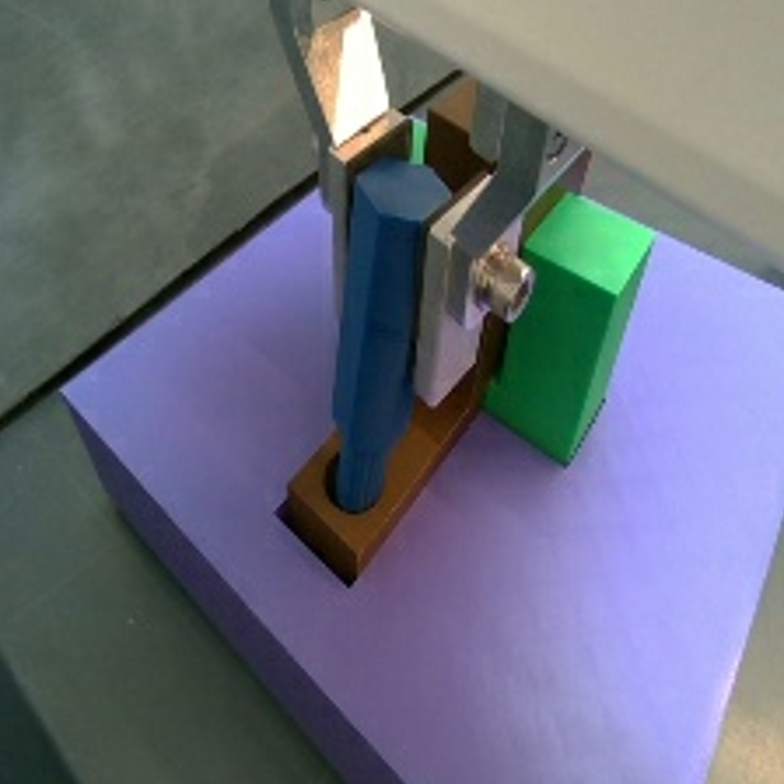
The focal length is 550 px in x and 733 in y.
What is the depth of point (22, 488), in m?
0.26
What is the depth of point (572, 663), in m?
0.15
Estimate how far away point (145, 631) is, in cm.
21.9
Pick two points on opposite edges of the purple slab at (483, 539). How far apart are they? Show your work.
Actual span ~ 23.5 cm
Opposite edges: (77, 419), (752, 619)
Apparent span = sqrt((752 - 77)**2 + (619 - 419)**2) = 704 px
